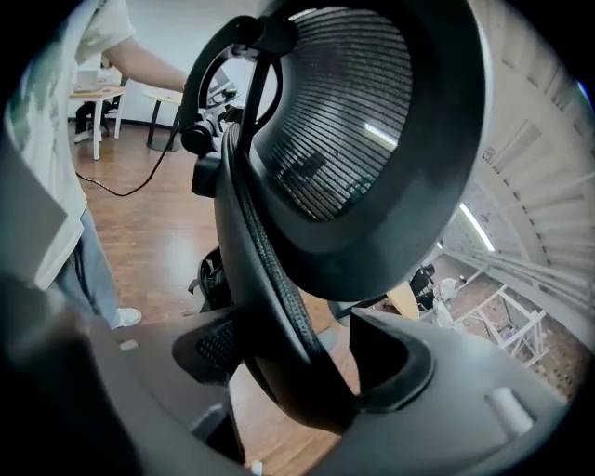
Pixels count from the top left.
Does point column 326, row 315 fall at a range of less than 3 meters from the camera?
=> Yep.
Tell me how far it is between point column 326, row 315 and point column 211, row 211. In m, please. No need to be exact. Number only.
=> 1.7
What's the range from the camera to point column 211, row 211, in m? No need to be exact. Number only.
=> 1.4
